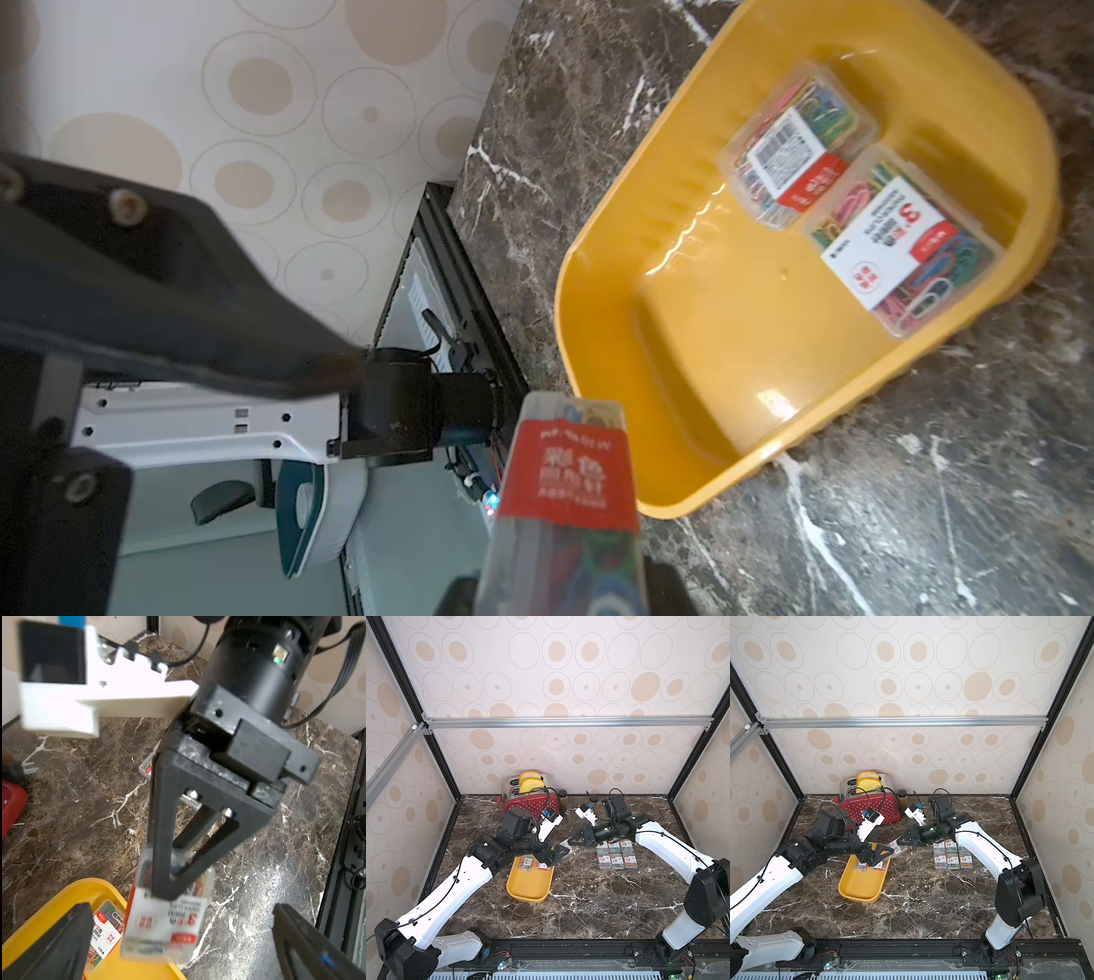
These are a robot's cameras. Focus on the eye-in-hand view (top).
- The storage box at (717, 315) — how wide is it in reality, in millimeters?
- ~165 millimeters
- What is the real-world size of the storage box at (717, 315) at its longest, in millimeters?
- ~247 millimeters
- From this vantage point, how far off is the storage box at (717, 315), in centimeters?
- ~33.6 centimeters
